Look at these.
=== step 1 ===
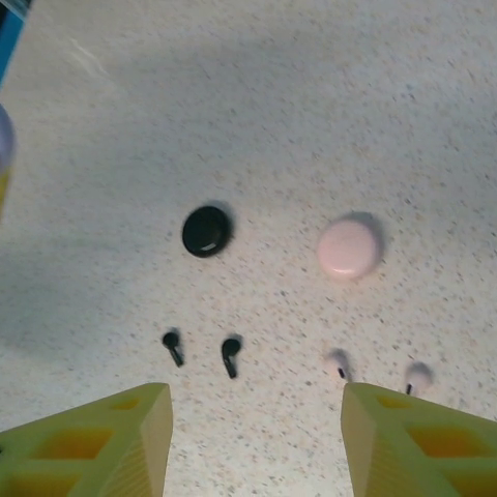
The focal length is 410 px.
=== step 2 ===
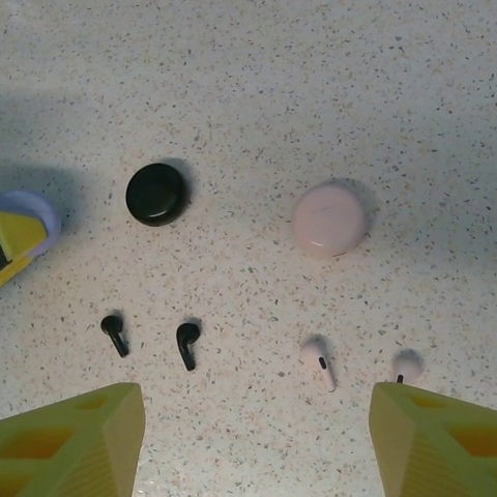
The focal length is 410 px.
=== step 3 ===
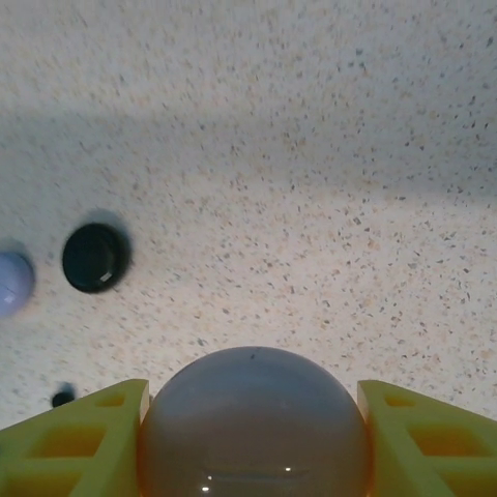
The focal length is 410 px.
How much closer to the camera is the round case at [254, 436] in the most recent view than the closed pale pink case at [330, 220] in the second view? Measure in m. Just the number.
0.192
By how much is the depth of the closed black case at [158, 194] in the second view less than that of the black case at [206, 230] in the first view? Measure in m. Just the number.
0.066
